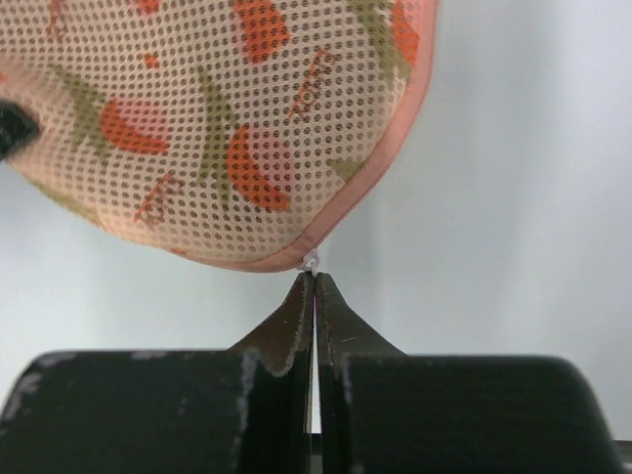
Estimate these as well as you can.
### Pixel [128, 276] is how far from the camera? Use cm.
21

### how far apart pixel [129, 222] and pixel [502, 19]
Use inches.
6

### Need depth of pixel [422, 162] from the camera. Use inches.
6

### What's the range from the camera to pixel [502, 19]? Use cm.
15

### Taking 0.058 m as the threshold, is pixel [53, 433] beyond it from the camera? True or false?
False

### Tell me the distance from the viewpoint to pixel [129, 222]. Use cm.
13

